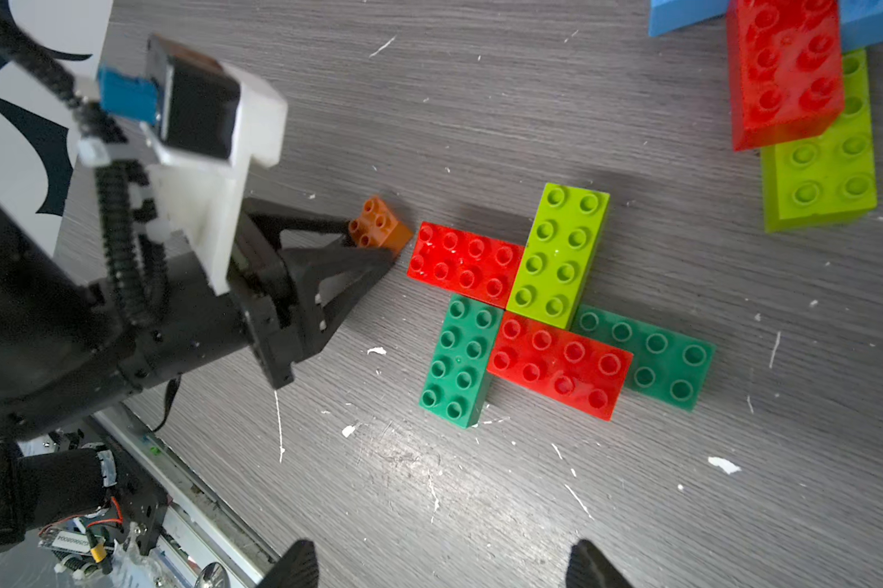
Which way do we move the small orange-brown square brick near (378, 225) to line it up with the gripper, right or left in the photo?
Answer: Right
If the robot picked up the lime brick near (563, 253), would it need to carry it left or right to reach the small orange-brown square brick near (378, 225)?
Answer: Left
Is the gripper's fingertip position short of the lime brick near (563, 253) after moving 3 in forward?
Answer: Yes
